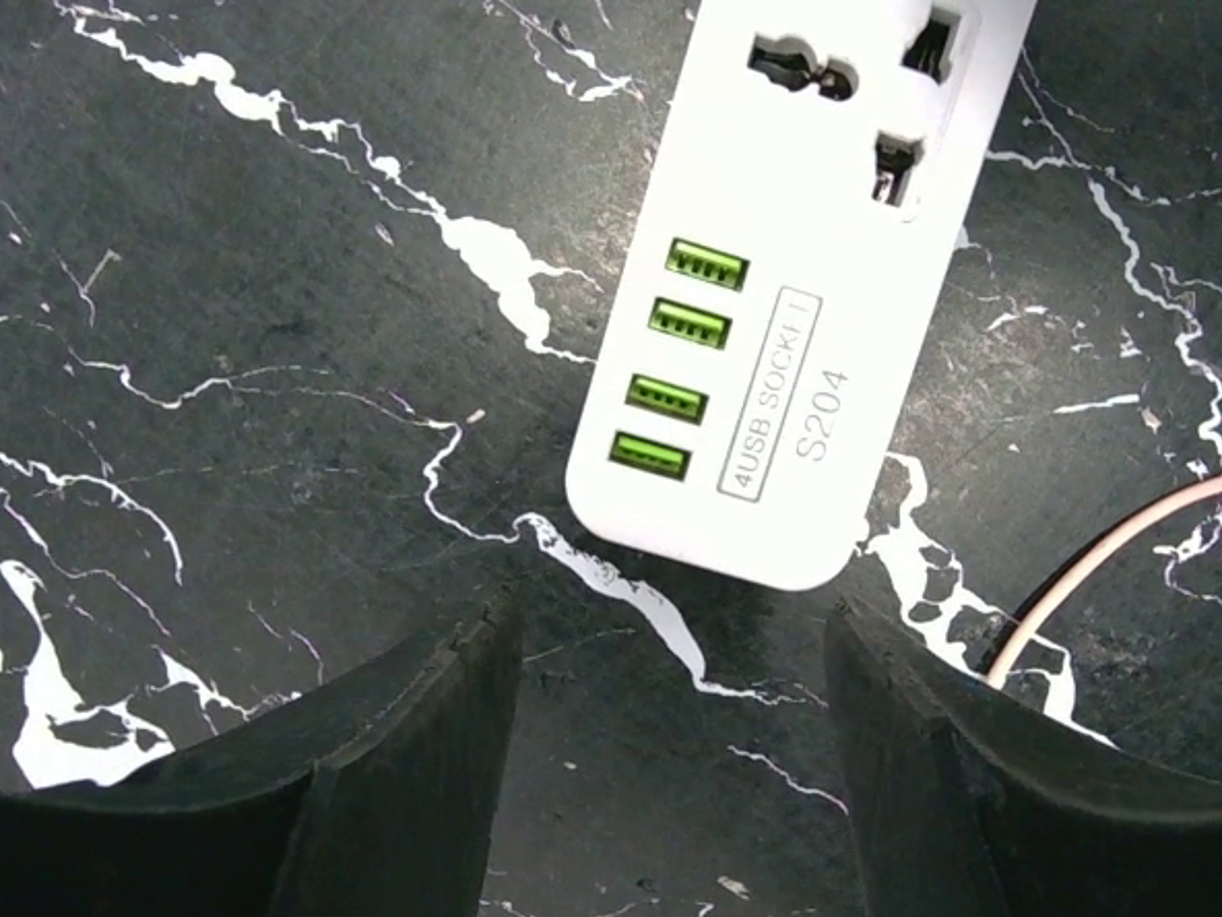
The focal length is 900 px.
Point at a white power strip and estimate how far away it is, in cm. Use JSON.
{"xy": [837, 104], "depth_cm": 13.5}
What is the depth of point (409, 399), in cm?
16.8
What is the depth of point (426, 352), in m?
0.167
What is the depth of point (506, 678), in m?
0.141
